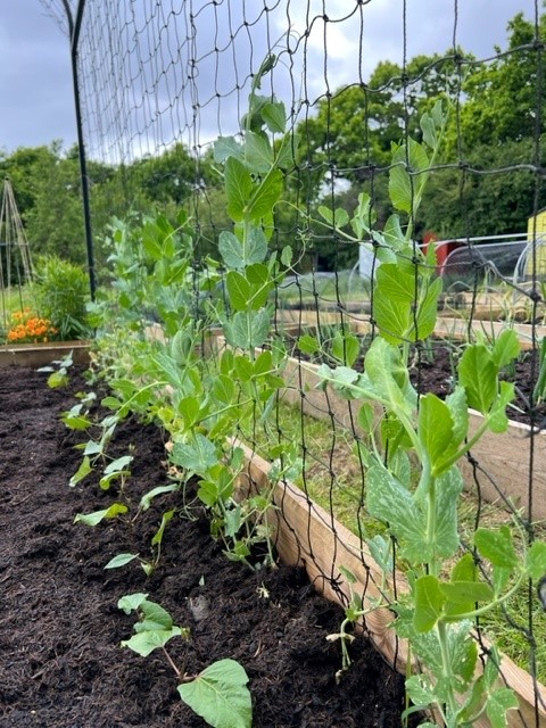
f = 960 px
- line length the green leaf located at x=398, y=513 to the seedling leaf located at x=101, y=514: 35.5 cm
- depth reading for the green leaf located at x=398, y=513: 84.3 cm
- depth at the seedling leaf located at x=101, y=514: 103.8 cm
- depth to the surface at x=299, y=540: 102.1 cm
- lens-to-surface at x=334, y=540 distance: 98.4 cm
- distance between the surface at x=334, y=540 and the surface at x=197, y=542: 16.3 cm
- the surface at x=292, y=607 ↔ the surface at x=299, y=540 distance: 7.3 cm
